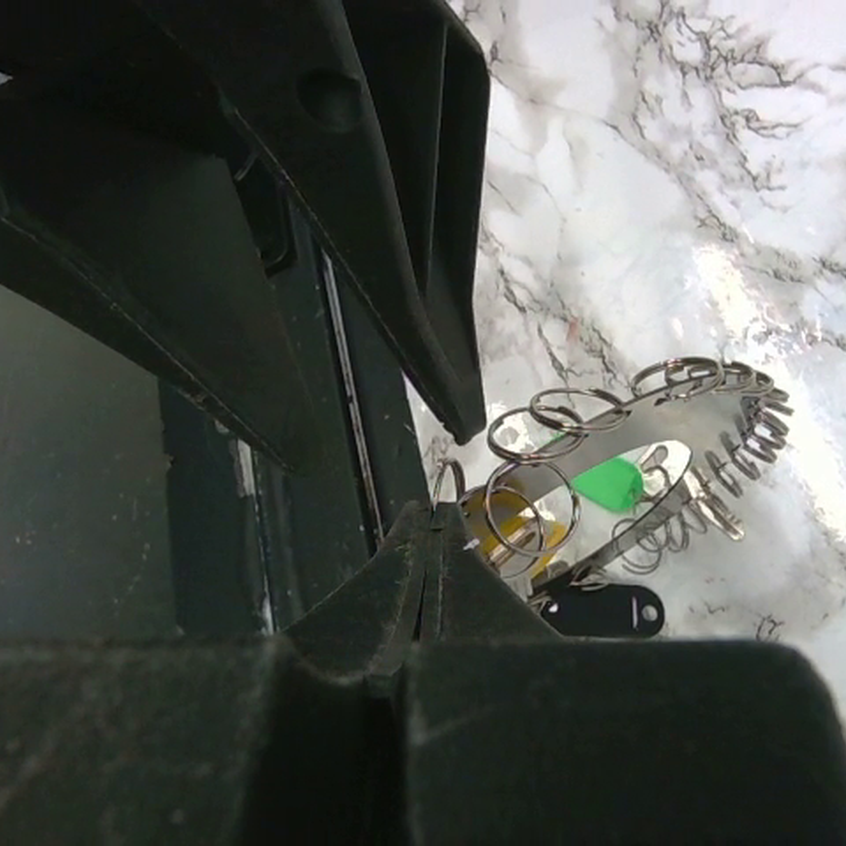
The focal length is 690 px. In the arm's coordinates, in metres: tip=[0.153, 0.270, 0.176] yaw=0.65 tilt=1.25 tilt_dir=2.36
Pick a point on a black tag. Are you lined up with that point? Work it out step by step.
Black tag: at (600, 610)
Going straight down, the gripper lands at: (596, 592)
Error right in the picture ~ 0.002 m
Error up in the picture ~ -0.008 m
Picture right, in the arm's axes = (cos(yaw), sin(yaw)) = (cos(0.65), sin(0.65)) = (0.796, 0.605)
Picture up, in the arm's axes = (-sin(yaw), cos(yaw)) = (-0.605, 0.796)
Move = error right * picture right + error up * picture up = 0.002 * (0.796, 0.605) + (-0.008) * (-0.605, 0.796) = (0.006, -0.005) m
Target = tip + move = (0.153, 0.270) + (0.006, -0.005) = (0.159, 0.265) m
Length of the move = sqrt(0.006**2 + (-0.005)**2) = 0.008 m
Lined up (within 0.02 m)? 0.008 < 0.02, so yes
